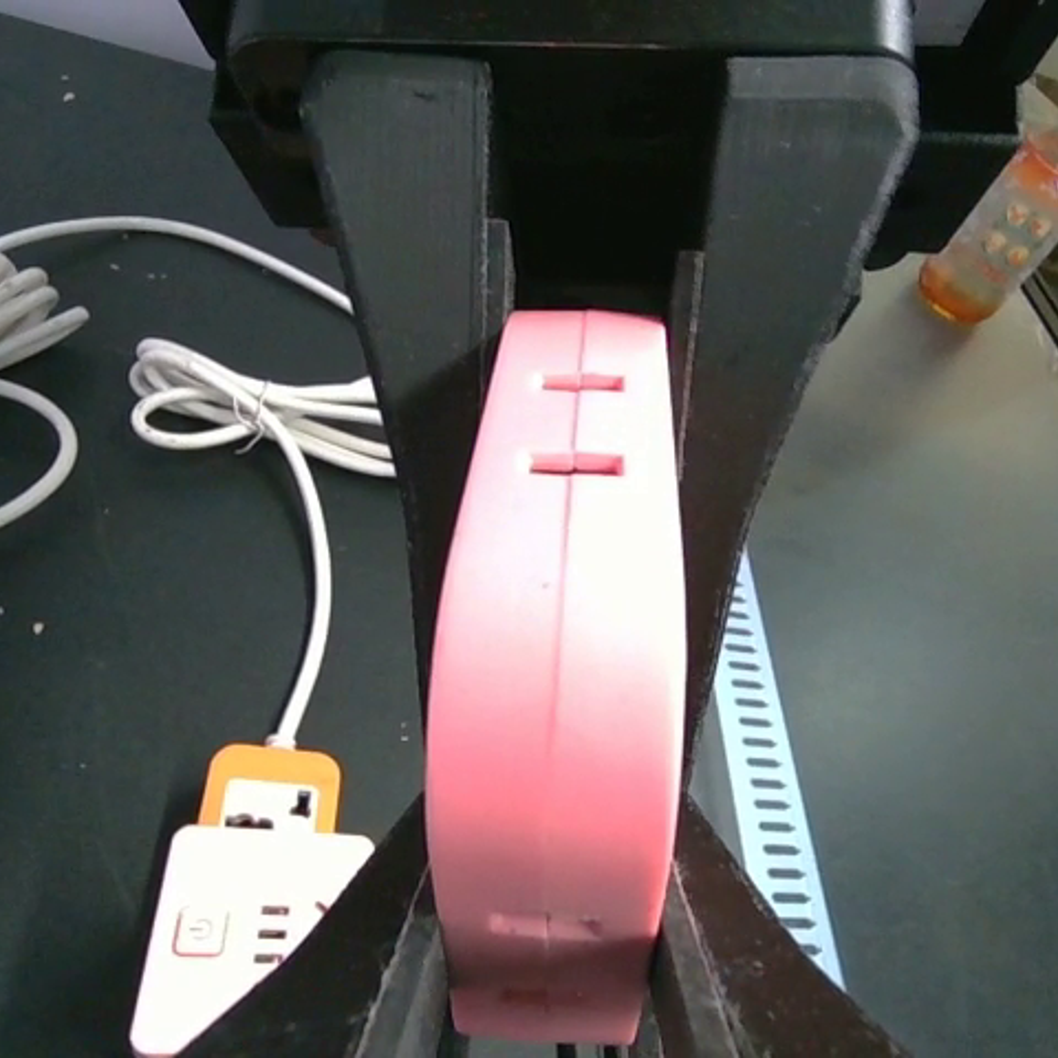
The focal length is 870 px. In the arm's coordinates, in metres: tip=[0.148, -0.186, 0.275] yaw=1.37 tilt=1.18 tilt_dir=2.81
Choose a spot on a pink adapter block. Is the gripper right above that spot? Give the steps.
Pink adapter block: pixel (554, 743)
Going straight down, the gripper lands at: (551, 834)
Error right in the image ≈ -0.010 m
Error up in the image ≈ -0.008 m, after correcting for the viewing angle (in raw pixels, the point is above the landing spot)
Image right, in the arm's axes = (cos(yaw), sin(yaw)) = (cos(1.37), sin(1.37)) = (0.199, 0.980)
Image up, in the arm's axes = (-sin(yaw), cos(yaw)) = (-0.980, 0.199)
Move = error right × image right + error up × image up = -0.010 × (0.199, 0.980) + (-0.008) × (-0.980, 0.199) = (0.006, -0.011) m
New position = tip + move = (0.148, -0.186) + (0.006, -0.011) = (0.154, -0.197) m
Length of the move = √(0.006² + (-0.011)²) = 0.013 m
Lined up (within 0.02 m)? 0.013 < 0.02, so yes
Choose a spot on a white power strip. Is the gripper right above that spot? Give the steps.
White power strip: pixel (250, 891)
Going straight down, the gripper lands at: (551, 834)
Error right in the image ≈ -0.038 m
Error up in the image ≈ 0.045 m, after correcting for the viewing angle (in raw pixels, the point is below the landing spot)
Image right, in the arm's axes = (cos(yaw), sin(yaw)) = (cos(1.37), sin(1.37)) = (0.199, 0.980)
Image up, in the arm's axes = (-sin(yaw), cos(yaw)) = (-0.980, 0.199)
Move = error right × image right + error up × image up = -0.038 × (0.199, 0.980) + 0.045 × (-0.980, 0.199) = (-0.052, -0.028) m
New position = tip + move = (0.148, -0.186) + (-0.052, -0.028) = (0.096, -0.214) m
Length of the move = √((-0.052)² + (-0.028)²) = 0.059 m
Lined up (within 0.02 m)? 0.059 ≥ 0.02, so no
